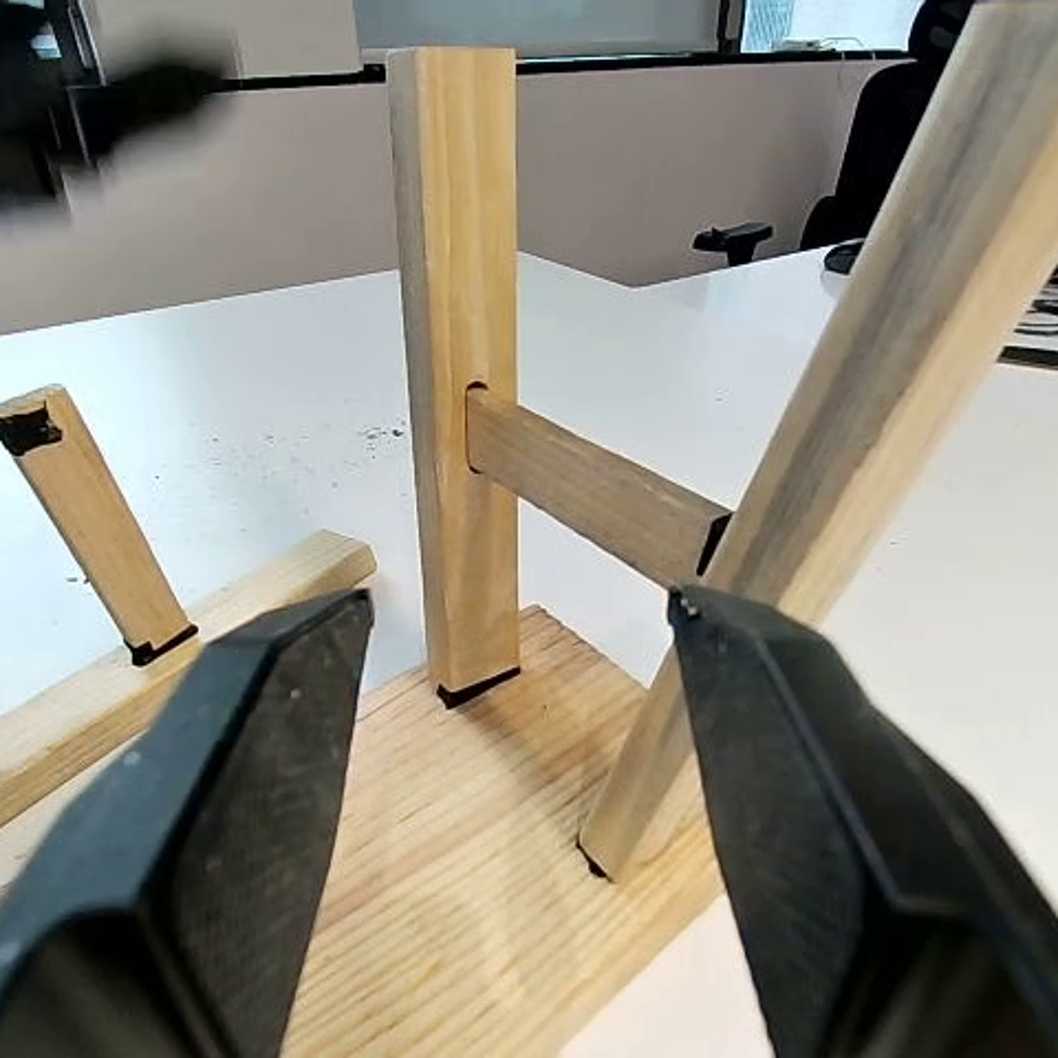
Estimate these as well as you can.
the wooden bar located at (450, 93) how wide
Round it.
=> 3 centimeters.
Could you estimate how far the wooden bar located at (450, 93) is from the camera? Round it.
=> 18 centimeters.
